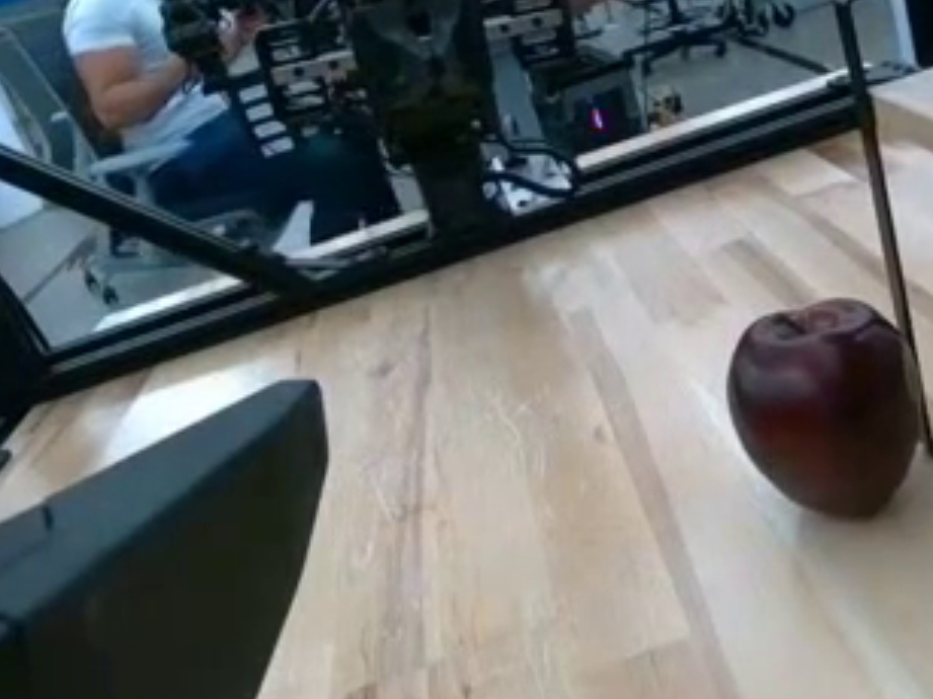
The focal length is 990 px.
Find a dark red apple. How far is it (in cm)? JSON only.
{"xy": [825, 384], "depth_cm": 32.9}
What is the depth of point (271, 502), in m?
0.090
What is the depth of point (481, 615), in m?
0.368
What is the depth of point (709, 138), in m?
0.766
